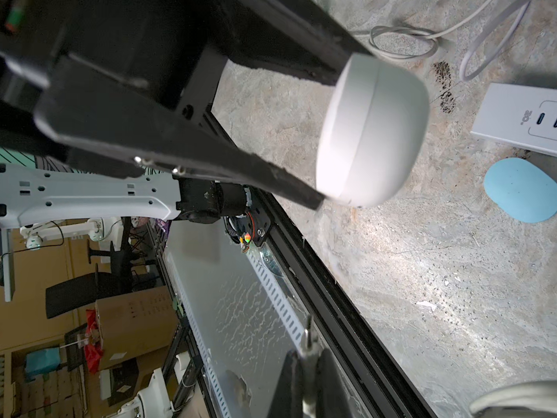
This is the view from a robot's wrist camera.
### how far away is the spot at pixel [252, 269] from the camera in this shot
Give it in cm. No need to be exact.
56 cm

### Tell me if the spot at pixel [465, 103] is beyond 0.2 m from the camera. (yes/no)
Yes

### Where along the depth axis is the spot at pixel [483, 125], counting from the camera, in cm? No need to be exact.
22 cm

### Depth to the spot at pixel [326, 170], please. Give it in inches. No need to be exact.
3 in

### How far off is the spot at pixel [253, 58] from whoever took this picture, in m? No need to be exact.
0.12 m

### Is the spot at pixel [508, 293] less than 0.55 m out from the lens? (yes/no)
Yes

